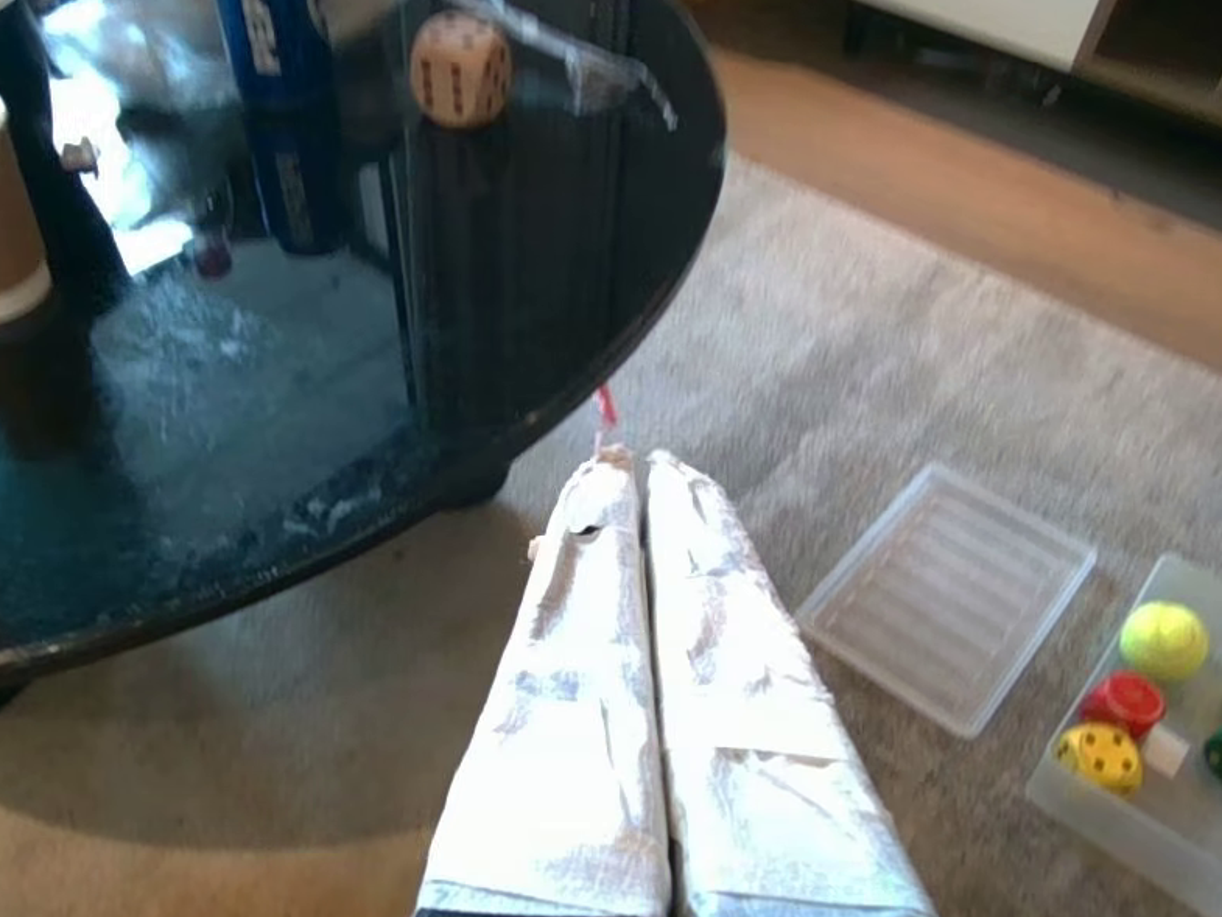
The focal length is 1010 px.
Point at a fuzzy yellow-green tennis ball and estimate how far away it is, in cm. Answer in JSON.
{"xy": [1166, 642], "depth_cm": 85.9}
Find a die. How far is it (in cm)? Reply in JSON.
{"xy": [460, 58], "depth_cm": 60.6}
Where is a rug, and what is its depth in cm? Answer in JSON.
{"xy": [142, 860], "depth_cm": 78.9}
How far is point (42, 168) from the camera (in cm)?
60.1
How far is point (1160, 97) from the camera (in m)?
1.315
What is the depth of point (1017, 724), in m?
0.870
